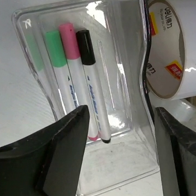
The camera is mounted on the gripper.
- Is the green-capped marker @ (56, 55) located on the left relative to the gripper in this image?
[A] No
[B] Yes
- B
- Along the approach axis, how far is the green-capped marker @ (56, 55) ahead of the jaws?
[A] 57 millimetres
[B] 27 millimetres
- A
